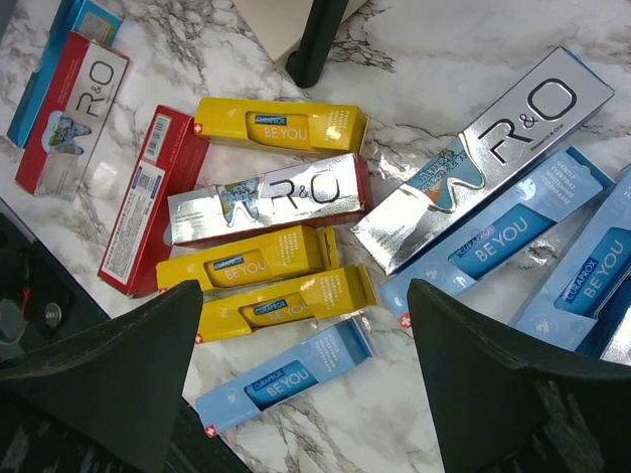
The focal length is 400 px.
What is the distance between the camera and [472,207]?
269 millimetres

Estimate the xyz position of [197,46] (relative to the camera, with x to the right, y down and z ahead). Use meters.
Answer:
(-0.126, -0.203, 0.421)

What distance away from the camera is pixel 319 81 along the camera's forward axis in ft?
1.19

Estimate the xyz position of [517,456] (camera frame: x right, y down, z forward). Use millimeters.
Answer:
(37, 40, 70)

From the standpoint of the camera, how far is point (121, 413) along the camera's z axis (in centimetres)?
8.8

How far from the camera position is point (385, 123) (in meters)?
0.34

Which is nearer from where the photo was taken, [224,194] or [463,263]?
[463,263]

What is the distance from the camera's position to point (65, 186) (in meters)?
0.47

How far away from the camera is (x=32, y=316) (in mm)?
497

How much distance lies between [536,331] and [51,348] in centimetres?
26.7

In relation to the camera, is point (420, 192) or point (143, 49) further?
point (143, 49)

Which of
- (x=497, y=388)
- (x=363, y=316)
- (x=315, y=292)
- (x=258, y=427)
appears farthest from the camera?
(x=258, y=427)

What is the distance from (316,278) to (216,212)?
0.11 m

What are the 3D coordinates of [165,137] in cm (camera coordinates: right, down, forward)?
(-14.4, -9.5, 38.0)

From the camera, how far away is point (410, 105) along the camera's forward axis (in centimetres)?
32.8

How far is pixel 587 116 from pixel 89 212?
50.4 centimetres

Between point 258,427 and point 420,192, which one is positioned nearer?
point 420,192

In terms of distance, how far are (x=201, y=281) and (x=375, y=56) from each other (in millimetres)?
252

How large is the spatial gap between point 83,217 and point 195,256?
210 mm

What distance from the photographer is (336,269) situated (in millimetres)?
328

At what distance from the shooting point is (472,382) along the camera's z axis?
3.44 inches

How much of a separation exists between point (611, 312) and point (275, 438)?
289mm

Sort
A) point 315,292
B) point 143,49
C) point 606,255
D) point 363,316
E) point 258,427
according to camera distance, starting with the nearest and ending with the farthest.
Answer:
point 606,255
point 315,292
point 363,316
point 258,427
point 143,49
